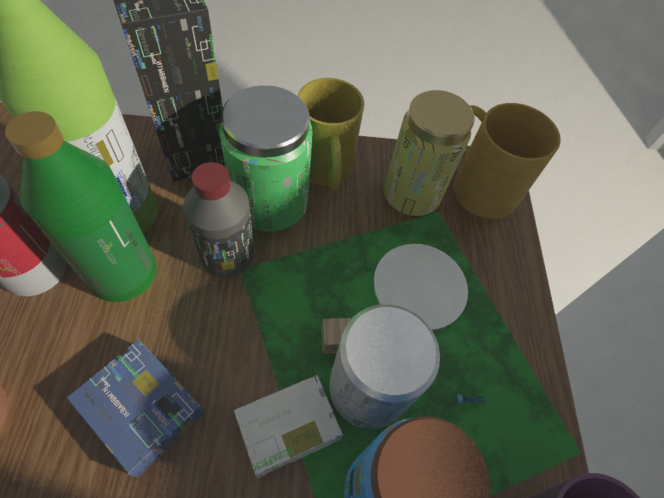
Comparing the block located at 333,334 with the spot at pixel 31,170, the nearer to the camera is the spot at pixel 31,170.
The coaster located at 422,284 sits 0.495 meters from the camera.
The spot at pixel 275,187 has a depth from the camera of 0.449 meters.
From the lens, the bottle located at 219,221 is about 0.407 meters away.
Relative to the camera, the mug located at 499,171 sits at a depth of 0.488 meters.
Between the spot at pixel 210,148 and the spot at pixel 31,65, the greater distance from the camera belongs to the spot at pixel 210,148.
